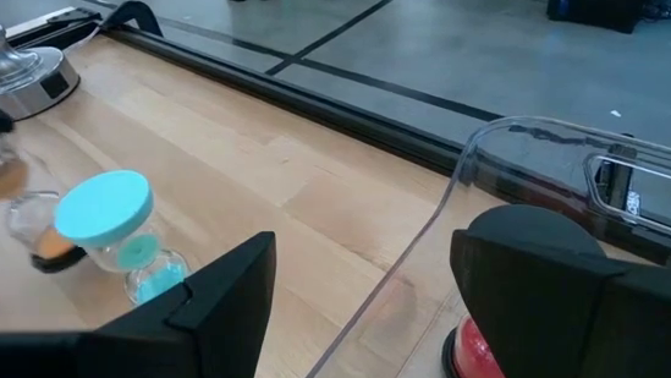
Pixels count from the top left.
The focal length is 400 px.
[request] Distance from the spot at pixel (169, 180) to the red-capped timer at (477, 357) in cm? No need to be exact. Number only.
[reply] 28
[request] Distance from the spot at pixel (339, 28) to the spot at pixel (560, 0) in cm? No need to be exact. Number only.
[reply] 132
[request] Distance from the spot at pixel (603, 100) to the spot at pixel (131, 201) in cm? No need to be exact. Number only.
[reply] 207
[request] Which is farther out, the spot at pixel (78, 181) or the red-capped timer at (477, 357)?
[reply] spot at pixel (78, 181)
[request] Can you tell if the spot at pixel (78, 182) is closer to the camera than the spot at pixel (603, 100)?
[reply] yes
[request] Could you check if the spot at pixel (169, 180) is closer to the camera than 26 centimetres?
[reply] no
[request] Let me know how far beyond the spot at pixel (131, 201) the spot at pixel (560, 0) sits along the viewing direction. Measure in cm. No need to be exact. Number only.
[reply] 211
